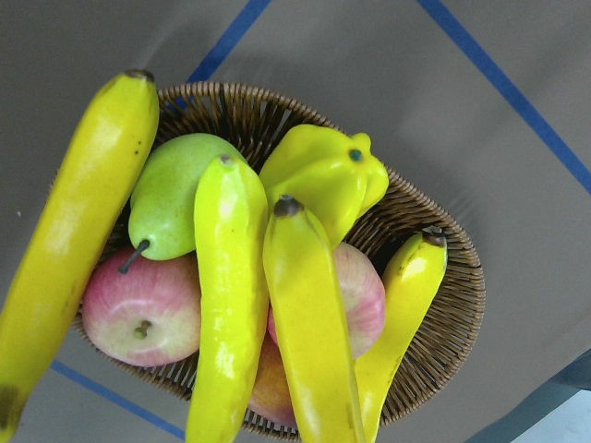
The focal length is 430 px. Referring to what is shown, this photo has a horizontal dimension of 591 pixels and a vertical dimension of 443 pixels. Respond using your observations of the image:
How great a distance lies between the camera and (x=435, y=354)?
0.327 metres

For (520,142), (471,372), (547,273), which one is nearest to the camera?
(520,142)

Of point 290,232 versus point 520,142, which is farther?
point 520,142

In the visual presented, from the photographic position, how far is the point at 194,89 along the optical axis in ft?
0.775

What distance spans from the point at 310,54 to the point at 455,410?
1.120 feet

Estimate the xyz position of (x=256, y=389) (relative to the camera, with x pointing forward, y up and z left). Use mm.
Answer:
(264, -105, 24)

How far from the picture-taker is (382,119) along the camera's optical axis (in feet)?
0.950

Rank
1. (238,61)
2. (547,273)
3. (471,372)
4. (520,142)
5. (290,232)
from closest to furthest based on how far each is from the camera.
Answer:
(290,232) → (238,61) → (520,142) → (547,273) → (471,372)

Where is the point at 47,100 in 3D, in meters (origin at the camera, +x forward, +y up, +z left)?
(0.274, 0.077, 0.160)

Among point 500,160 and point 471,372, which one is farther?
point 471,372

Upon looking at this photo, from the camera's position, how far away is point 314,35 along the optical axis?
267 mm

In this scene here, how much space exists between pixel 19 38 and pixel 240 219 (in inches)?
7.52

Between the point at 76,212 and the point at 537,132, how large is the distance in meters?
0.298

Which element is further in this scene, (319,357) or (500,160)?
(500,160)

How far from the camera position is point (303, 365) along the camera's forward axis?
8.18 inches

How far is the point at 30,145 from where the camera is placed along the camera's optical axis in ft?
0.933

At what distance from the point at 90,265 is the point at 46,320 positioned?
0.036 m

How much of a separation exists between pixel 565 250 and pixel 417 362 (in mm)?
147

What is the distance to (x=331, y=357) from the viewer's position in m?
0.207

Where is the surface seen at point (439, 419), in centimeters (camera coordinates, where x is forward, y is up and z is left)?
(40.2, -18.9, -13.5)

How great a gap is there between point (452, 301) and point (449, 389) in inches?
4.84

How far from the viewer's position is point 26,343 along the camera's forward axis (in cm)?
22.3

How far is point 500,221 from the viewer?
0.324 metres
